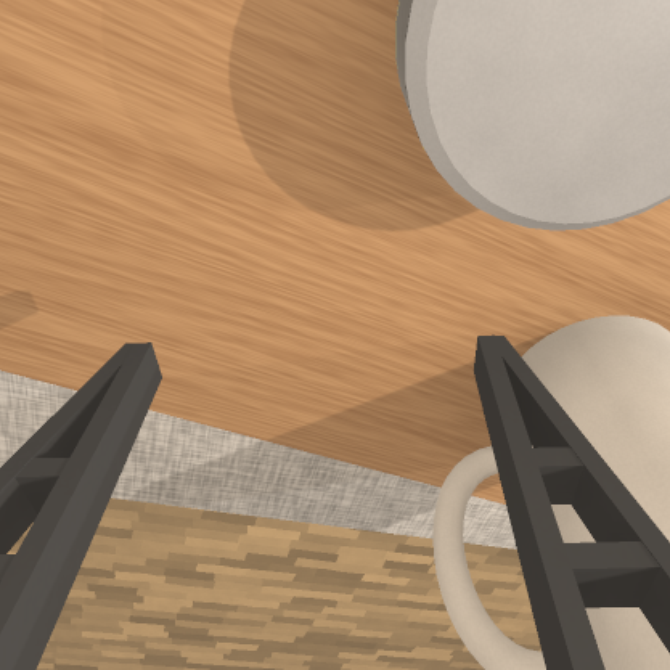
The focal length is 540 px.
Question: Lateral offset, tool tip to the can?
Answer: 5.6 cm right

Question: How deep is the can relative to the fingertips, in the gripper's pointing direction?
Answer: about 5.3 cm

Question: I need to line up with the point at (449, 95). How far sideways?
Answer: 2.6 cm right

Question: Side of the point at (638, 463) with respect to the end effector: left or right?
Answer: right

